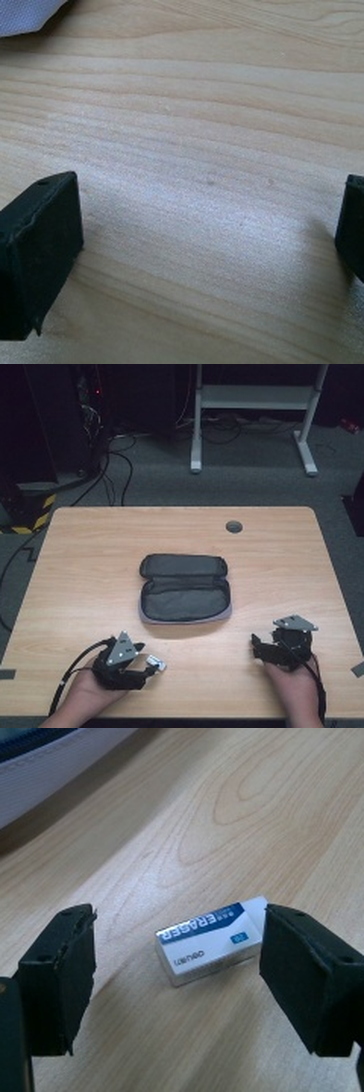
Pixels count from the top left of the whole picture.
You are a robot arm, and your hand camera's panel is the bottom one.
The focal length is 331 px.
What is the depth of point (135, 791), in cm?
16.7
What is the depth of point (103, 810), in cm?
16.0
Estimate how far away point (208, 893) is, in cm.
13.4
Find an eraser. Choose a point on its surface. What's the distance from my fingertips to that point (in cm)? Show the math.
Where the fingertips would meet: at (175, 931), depth: about 11.4 cm
Eraser: at (211, 939), depth: about 11.1 cm
Forward = object depth - fingertip depth = 11.1 - 11.4 = -0.3 cm
Right of the fingertips: about 1.2 cm
Down from the fingertips: about 0.2 cm
Distance = sqrt(forward^2 + right^2 + down^2) = sqrt((-0.3)^2 + 1.2^2 + 0.2^2) = 1.3 cm
